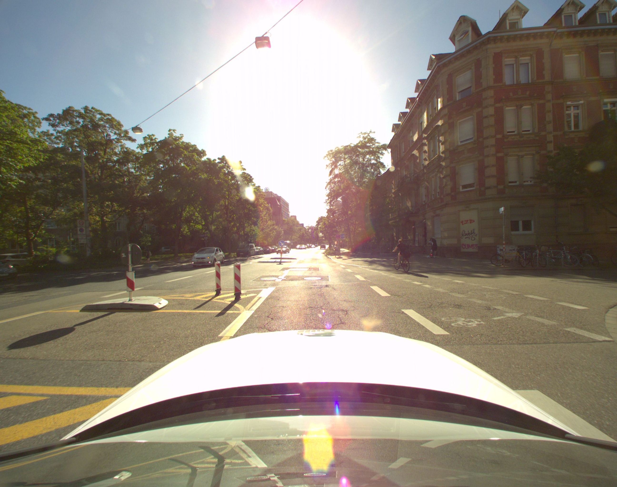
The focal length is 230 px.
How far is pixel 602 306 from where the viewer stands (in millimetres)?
5141

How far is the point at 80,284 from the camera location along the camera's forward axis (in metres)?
10.5

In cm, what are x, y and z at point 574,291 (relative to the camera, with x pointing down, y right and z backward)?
(138, 743, -656)

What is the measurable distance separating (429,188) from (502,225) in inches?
283

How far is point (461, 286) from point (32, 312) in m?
11.9

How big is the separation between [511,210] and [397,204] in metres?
16.8

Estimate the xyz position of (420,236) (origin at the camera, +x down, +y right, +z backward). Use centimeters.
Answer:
(-65, 1165, -2502)

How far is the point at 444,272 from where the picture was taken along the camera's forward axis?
1142 centimetres

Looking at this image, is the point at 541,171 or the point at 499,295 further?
the point at 541,171

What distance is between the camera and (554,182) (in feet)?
44.8

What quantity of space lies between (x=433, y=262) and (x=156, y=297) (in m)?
15.6

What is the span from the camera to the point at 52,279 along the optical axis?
13.2 m

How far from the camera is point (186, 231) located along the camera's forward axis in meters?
38.6

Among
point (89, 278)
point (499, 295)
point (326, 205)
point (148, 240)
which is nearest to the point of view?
point (499, 295)

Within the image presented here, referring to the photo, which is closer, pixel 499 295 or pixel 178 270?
pixel 499 295

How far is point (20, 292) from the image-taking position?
359 inches

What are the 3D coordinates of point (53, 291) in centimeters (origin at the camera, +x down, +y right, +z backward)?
(190, -1006, -895)

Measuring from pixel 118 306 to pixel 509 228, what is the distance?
851 inches

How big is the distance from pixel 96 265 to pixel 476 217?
101 ft

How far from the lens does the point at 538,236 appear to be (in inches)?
638

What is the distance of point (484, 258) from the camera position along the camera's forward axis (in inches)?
659

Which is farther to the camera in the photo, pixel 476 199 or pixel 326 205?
pixel 326 205

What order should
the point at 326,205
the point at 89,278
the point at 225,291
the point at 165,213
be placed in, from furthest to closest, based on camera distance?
the point at 326,205, the point at 165,213, the point at 89,278, the point at 225,291
